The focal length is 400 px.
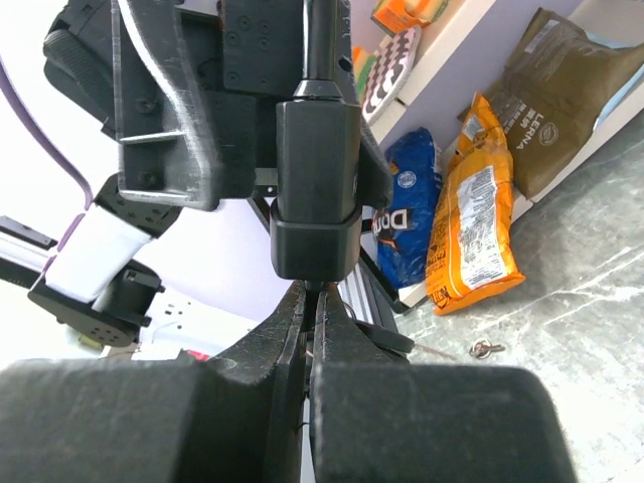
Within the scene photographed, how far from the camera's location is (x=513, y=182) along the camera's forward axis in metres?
0.486

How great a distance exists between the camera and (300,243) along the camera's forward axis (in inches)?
4.44

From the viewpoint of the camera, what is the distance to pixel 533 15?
1.922 feet

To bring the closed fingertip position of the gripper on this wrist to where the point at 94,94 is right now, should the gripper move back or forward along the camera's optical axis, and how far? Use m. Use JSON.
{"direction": "forward", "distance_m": 0.089}

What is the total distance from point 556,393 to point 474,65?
509 mm

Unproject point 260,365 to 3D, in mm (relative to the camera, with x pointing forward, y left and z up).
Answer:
(72, 13, -23)

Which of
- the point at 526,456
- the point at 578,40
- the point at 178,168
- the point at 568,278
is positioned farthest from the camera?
the point at 578,40

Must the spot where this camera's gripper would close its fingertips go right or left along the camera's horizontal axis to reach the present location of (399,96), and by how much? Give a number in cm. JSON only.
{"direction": "right", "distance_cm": 7.9}

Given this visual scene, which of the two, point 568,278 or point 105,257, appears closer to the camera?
point 105,257

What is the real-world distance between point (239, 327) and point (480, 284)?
12.00 inches

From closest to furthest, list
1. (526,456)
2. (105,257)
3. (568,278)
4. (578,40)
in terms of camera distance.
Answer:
(526,456)
(105,257)
(568,278)
(578,40)

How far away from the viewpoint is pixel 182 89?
130mm

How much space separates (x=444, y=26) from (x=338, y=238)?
35.4 cm

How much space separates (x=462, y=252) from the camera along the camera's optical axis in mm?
487

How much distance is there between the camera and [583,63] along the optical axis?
43.2 cm

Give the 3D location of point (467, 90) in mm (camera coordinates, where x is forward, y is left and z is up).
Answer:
(662, -232, 251)

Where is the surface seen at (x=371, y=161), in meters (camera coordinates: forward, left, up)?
(0.141, -0.015, 0.028)

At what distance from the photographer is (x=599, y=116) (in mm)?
401

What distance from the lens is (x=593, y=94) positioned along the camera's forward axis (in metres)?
0.411

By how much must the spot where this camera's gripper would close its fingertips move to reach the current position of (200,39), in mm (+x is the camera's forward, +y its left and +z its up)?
(2, 44, 95)

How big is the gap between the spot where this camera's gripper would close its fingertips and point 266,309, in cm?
77.2

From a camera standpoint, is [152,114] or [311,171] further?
[152,114]

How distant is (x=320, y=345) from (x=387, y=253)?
21.94 inches

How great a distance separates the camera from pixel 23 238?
2.128ft

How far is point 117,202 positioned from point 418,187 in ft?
1.445

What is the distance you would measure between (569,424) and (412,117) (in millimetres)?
505

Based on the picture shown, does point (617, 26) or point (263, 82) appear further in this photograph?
point (617, 26)
